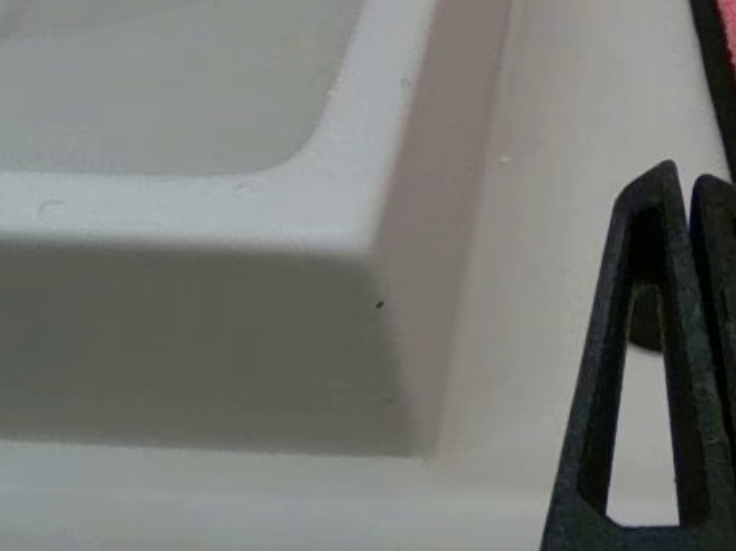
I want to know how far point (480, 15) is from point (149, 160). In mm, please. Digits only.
112
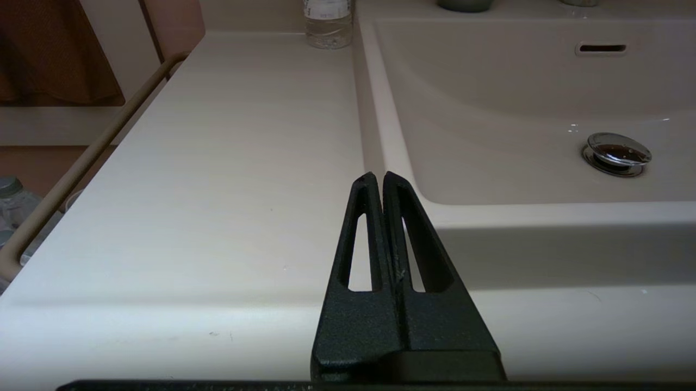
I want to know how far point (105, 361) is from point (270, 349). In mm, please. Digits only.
87
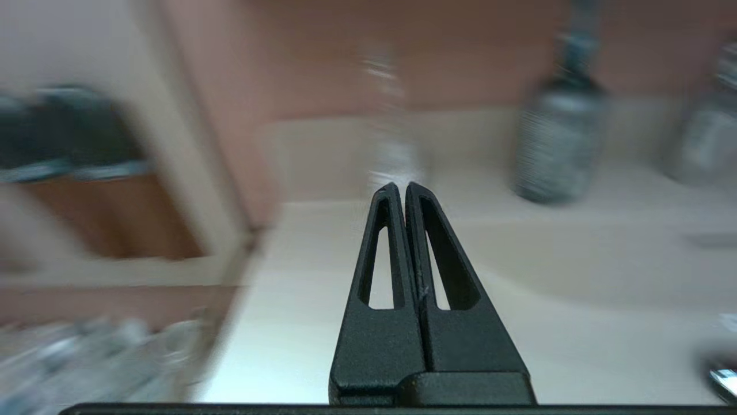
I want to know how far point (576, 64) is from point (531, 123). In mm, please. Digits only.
67
